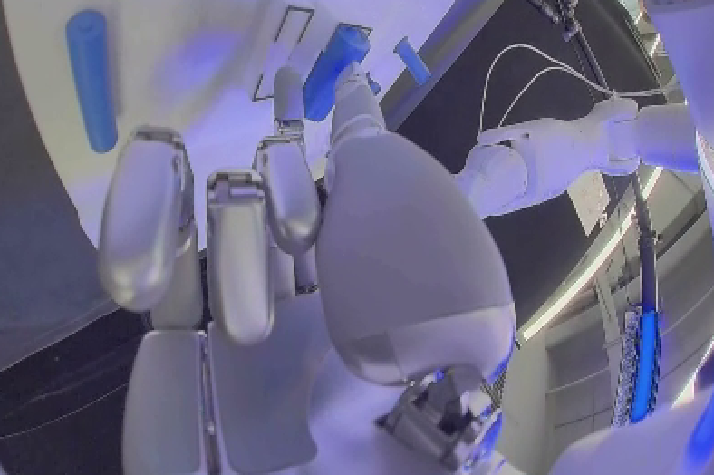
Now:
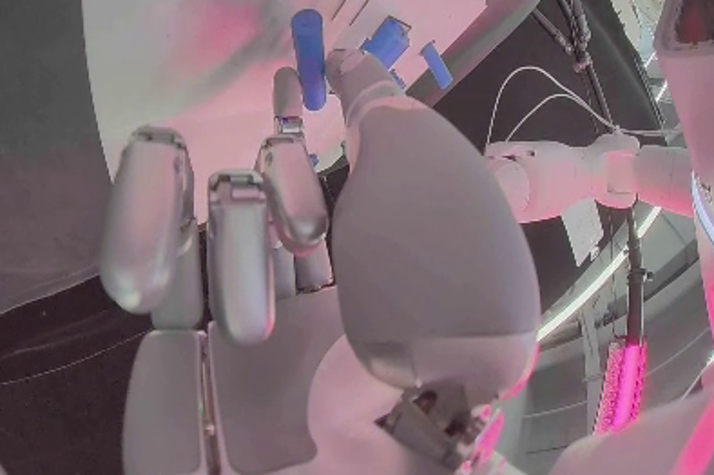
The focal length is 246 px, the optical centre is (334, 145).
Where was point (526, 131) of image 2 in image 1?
[519, 112]
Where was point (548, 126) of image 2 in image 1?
[541, 102]
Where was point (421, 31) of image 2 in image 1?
[386, 31]
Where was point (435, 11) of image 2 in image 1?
[403, 7]
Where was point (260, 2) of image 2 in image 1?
[194, 41]
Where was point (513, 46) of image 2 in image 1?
[498, 27]
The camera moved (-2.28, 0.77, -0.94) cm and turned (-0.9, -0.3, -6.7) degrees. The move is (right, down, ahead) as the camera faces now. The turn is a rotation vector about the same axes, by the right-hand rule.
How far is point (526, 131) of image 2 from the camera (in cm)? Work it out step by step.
Match in image 1: (519, 112)
Lens distortion: too large to triangulate
Depth ≈ 61.0 cm
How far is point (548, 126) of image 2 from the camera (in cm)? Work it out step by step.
Match in image 1: (541, 102)
Lens distortion: too large to triangulate
Depth ≈ 57.7 cm
